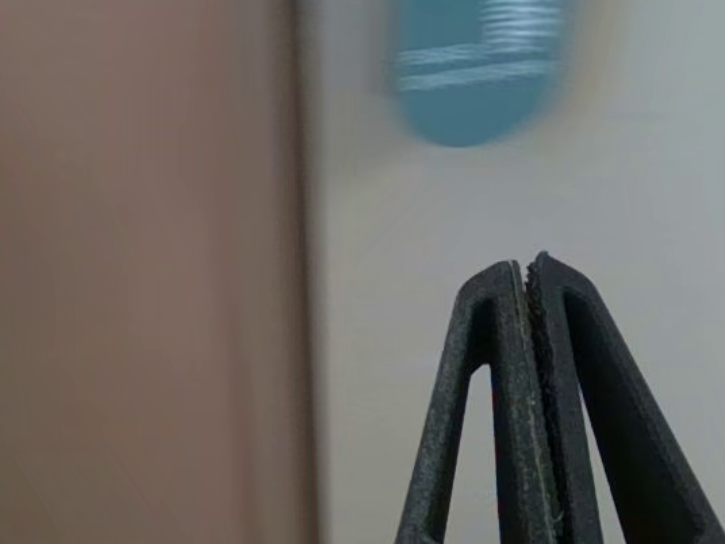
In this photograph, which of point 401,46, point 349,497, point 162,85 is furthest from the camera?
point 349,497

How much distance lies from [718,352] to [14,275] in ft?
1.493

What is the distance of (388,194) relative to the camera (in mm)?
497

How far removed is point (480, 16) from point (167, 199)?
236mm

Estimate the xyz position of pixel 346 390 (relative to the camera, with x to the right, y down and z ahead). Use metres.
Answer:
(-0.010, 0.077, 0.569)

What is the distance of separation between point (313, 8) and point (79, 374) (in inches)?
11.85

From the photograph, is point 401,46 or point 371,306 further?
point 371,306

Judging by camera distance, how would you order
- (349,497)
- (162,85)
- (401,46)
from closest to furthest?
1. (401,46)
2. (162,85)
3. (349,497)

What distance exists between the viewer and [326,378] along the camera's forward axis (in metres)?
0.563

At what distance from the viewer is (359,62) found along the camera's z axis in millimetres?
455

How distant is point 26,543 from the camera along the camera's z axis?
67.8cm

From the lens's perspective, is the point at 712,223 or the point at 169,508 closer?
the point at 712,223

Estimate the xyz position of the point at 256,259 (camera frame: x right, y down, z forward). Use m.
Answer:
(-0.065, -0.007, 0.555)

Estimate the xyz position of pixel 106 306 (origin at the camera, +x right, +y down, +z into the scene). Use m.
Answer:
(-0.161, 0.023, 0.573)

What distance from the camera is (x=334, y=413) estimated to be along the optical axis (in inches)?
22.86

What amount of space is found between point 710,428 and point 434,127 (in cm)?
35.1

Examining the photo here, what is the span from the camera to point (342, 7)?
0.439 meters

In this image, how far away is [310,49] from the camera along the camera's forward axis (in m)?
0.454

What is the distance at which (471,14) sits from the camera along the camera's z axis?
376 mm

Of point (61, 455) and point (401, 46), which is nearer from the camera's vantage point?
point (401, 46)

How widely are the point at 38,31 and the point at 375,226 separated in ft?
0.661

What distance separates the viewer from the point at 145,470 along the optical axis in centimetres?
64.7

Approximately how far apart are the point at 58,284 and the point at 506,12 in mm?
332
